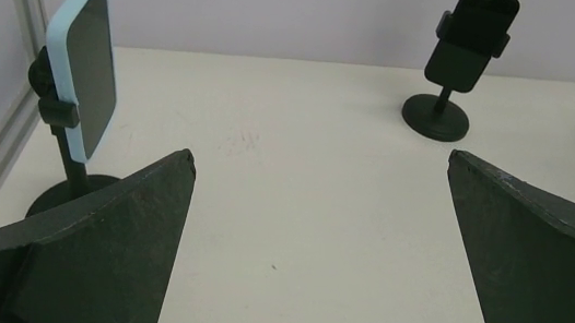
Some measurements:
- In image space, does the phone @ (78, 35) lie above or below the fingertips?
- above
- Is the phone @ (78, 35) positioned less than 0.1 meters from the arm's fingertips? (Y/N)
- N
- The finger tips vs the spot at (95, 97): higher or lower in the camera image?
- lower
